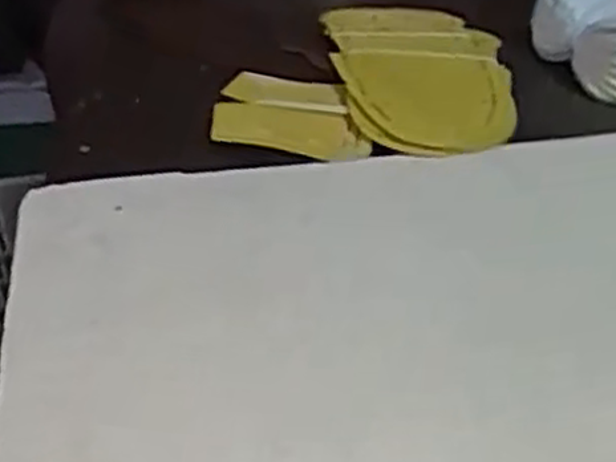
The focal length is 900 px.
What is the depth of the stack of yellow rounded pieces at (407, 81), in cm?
53.3
